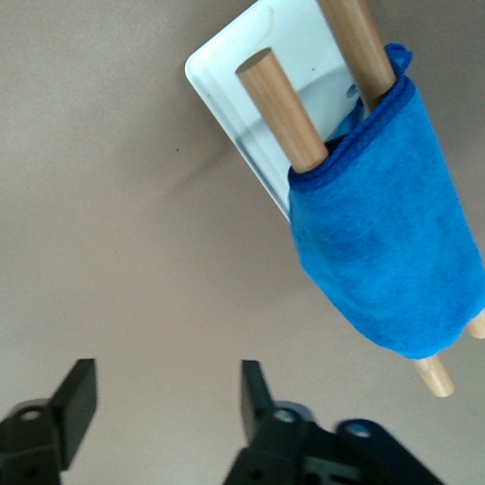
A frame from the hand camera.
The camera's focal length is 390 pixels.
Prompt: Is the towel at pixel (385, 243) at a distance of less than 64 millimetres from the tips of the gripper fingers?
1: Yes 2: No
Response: 2: No

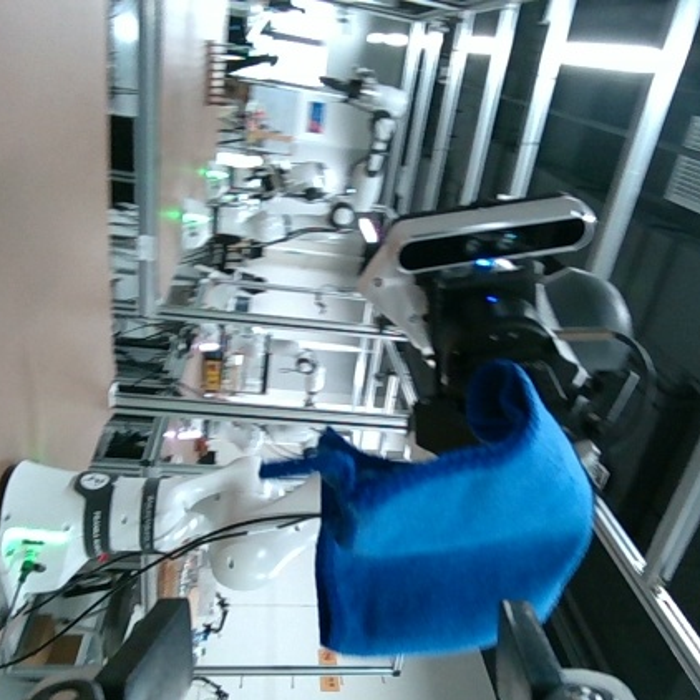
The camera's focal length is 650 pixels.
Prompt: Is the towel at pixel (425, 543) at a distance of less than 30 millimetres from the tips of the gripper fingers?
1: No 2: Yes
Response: 1: No

